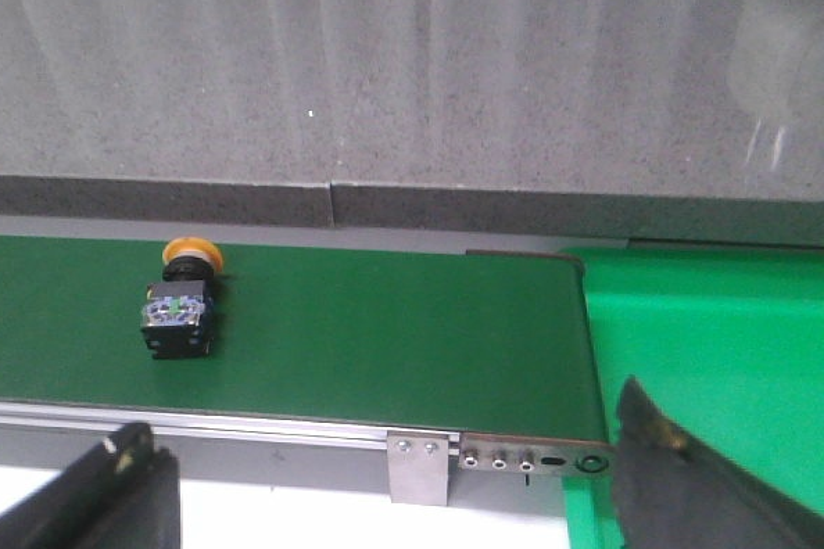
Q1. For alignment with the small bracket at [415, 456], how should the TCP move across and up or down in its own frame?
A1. 1.7 centimetres right, then 15.3 centimetres down

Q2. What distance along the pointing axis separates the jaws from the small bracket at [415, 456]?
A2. around 21.9 centimetres

